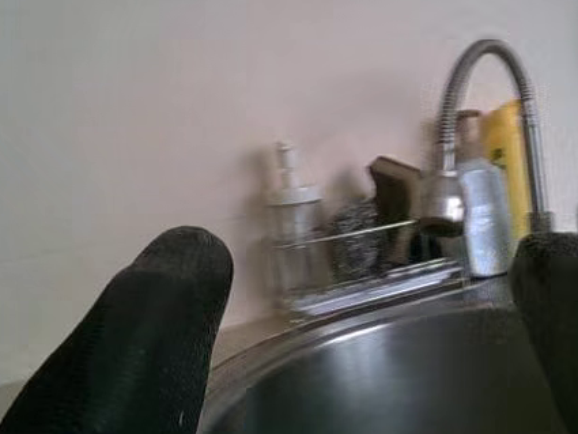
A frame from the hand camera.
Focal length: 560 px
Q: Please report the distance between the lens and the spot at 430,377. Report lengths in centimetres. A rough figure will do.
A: 53
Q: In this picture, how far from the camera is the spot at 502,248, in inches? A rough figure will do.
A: 24
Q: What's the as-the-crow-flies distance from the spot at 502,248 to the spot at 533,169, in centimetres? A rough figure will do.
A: 10
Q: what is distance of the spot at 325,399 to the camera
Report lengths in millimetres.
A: 498
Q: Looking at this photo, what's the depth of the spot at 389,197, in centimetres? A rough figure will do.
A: 56
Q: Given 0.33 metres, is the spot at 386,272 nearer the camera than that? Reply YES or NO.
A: NO
